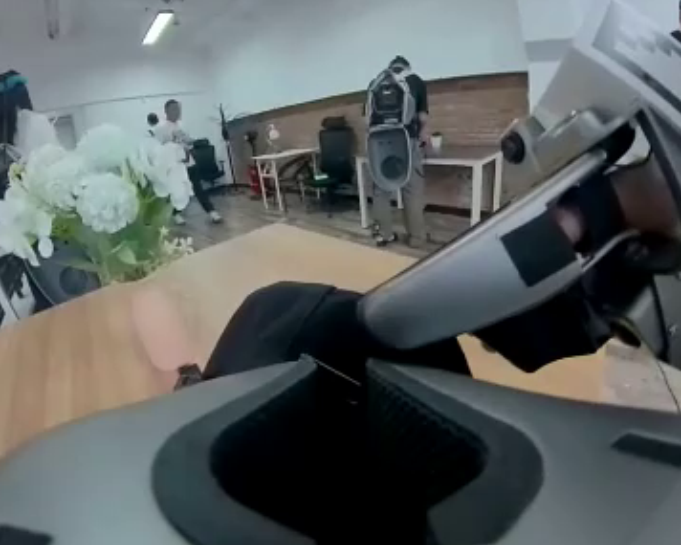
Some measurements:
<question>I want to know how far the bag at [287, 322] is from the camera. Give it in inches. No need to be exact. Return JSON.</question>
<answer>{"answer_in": 5}</answer>
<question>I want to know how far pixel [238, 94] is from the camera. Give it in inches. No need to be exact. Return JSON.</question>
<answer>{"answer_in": 163}</answer>
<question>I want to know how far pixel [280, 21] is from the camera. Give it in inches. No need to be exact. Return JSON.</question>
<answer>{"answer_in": 116}</answer>
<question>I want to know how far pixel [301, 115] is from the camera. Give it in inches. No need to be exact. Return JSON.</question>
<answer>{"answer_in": 142}</answer>
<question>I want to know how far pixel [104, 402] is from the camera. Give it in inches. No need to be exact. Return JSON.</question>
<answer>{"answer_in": 11}</answer>
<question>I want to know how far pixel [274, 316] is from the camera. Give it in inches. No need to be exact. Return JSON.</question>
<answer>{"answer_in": 5}</answer>
